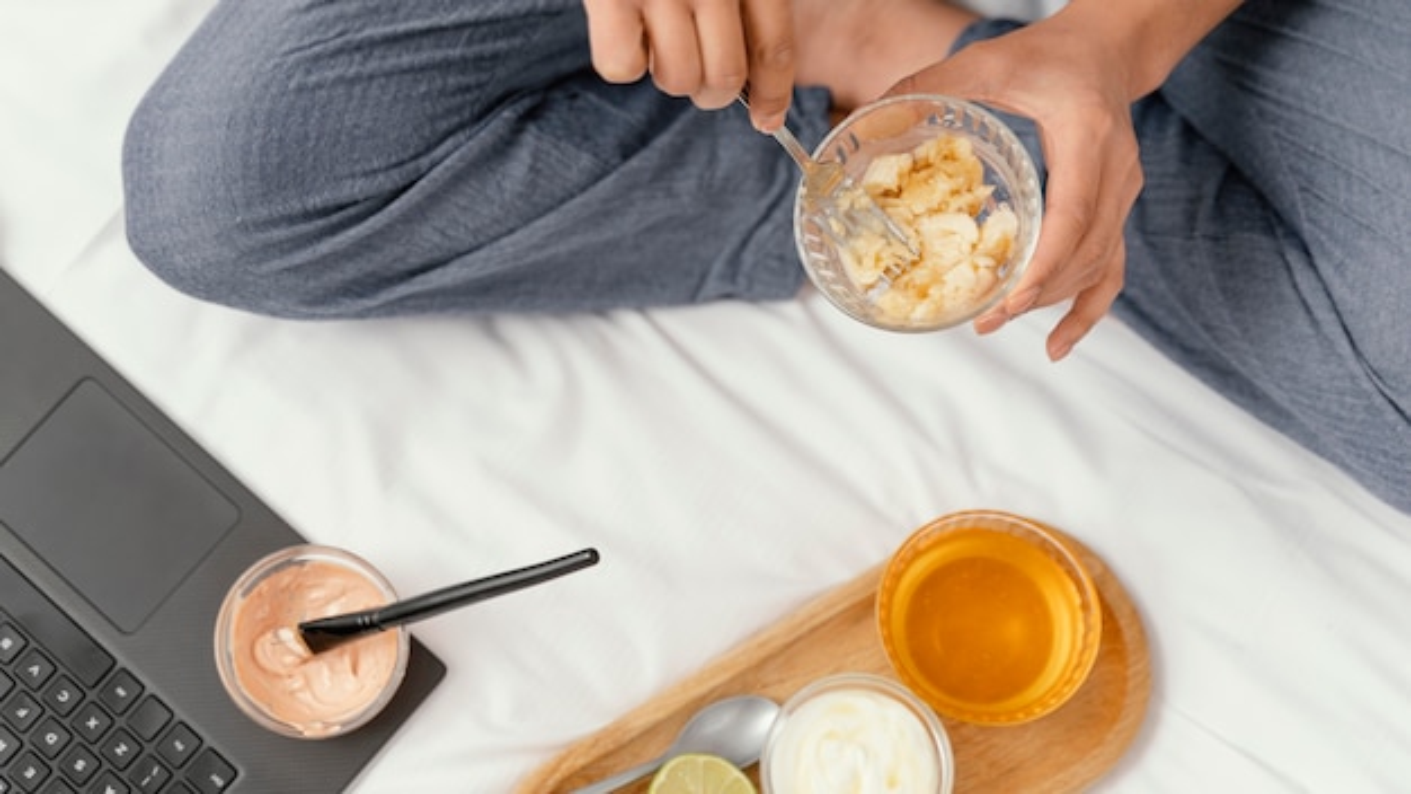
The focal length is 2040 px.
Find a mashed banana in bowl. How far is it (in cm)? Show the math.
Pixel: (929, 210)
Edges: (844, 312), (1001, 120)
Apparent size = sqrt((1001 - 844)^2 + (312 - 120)^2) = 248 px
Real size: about 9.9 cm
Distance from the camera = focal length * real size / apparent size = 2040 * 9.9 / 248 = 81.4 cm
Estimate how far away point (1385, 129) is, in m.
0.916
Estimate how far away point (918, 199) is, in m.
0.814
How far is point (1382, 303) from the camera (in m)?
0.914
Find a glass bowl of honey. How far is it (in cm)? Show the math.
Pixel: (990, 616)
Edges: (884, 569), (1092, 664)
Apparent size = sqrt((1092 - 884)^2 + (664 - 569)^2) = 229 px
Real size: about 10.5 cm
Distance from the camera = focal length * real size / apparent size = 2040 * 10.5 / 229 = 93.5 cm
